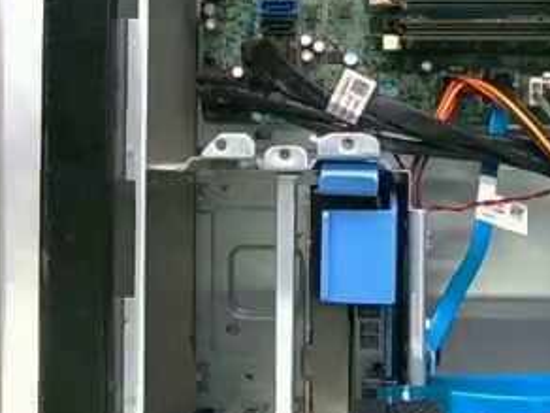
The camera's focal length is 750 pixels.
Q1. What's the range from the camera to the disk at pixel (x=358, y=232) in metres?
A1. 0.21 m.

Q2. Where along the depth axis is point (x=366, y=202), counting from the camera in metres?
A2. 0.21 m.

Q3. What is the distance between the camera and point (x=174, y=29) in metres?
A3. 0.32 m.

